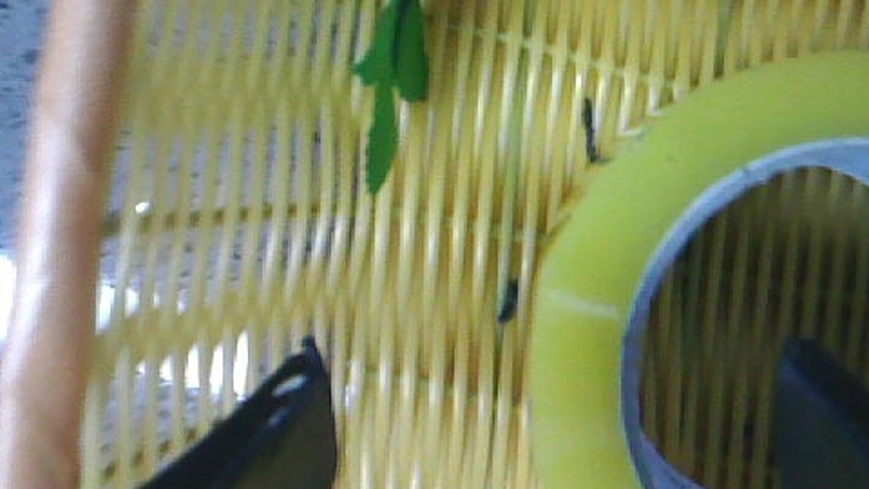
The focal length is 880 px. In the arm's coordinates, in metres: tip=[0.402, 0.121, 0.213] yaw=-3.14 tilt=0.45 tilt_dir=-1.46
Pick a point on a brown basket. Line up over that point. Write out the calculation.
Brown basket: pixel (198, 180)
Spot straight below the gripper: (558, 376)
Error right in the picture ≈ -0.066 m
Error up in the picture ≈ 0.036 m
Picture right, in the arm's axes = (cos(yaw), sin(yaw)) = (cos(-3.14), sin(-3.14)) = (-1.000, -0.002)
Picture up, in the arm's axes = (-sin(yaw), cos(yaw)) = (0.002, -1.000)
Move = error right × picture right + error up × picture up = -0.066 × (-1.000, -0.002) + 0.036 × (0.002, -1.000) = (0.066, -0.036) m
Target = tip + move = (0.402, 0.121) + (0.066, -0.036) = (0.468, 0.085) m
Distance to move = √(0.066² + (-0.036)²) = 0.075 m
Already lined up (within 0.02 m)? 0.075 ≥ 0.02, so no
